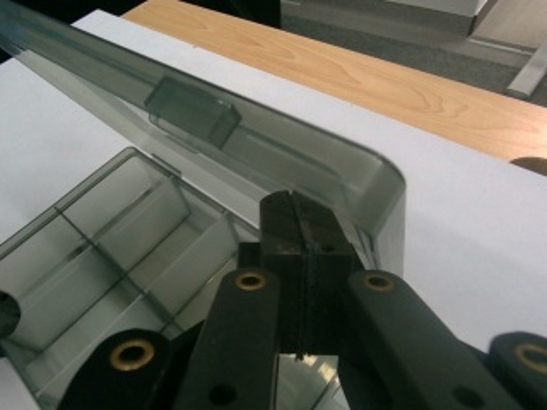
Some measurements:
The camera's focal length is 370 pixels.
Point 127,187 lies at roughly 10 inches from the camera.
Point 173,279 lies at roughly 8 inches from the camera.
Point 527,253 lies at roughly 9 inches from the camera.
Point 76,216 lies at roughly 9 inches from the camera.
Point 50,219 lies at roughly 9 inches from the camera.
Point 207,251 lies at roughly 8 inches from the camera.
